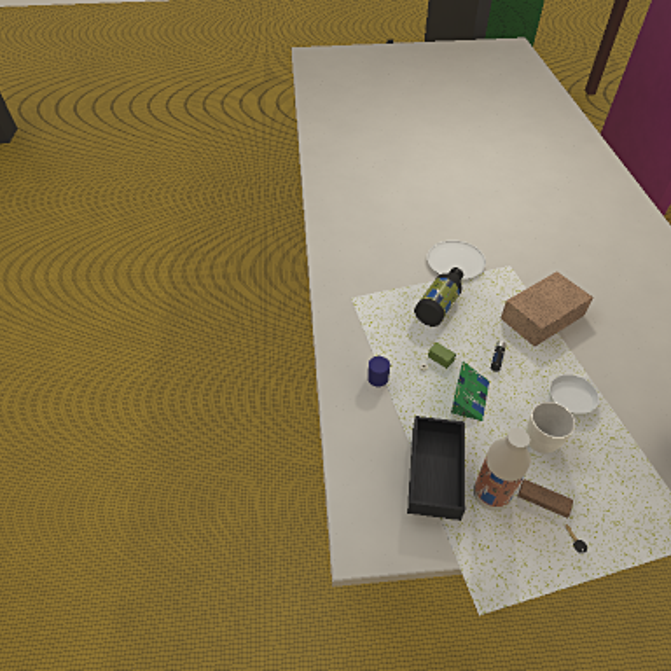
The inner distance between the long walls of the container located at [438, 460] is 0.074 m.
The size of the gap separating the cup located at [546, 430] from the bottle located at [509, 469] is 0.075 m.
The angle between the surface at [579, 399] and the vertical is 89 deg.
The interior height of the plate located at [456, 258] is 0.007 m.
